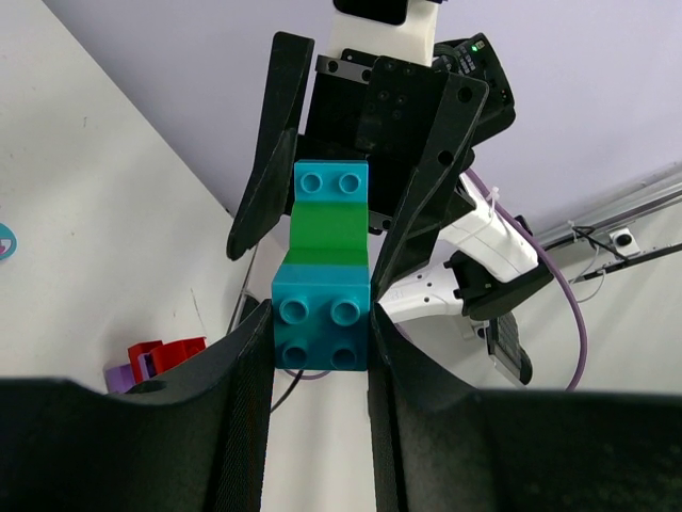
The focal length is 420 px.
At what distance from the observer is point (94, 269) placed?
1.553ft

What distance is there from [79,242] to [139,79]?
0.332 m

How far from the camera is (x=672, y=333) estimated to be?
110.1cm

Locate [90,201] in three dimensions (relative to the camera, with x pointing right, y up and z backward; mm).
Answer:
(-306, 71, -507)

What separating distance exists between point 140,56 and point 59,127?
205 millimetres

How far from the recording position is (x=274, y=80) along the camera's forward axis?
0.213m

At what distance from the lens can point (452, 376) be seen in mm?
84

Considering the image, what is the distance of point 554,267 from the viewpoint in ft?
1.565

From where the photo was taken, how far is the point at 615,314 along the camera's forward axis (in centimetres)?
107.6

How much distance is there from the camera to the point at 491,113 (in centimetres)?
29.2

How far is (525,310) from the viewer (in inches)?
42.32

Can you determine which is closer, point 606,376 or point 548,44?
point 548,44

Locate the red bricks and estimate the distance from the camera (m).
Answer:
[165,357], 0.408 m

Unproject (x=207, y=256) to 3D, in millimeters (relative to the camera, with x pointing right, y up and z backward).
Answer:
(-212, 3, -666)

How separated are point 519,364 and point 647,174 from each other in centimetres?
46.9

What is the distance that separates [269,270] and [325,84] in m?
0.599

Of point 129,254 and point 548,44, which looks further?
point 548,44

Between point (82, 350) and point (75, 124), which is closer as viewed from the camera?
point (82, 350)
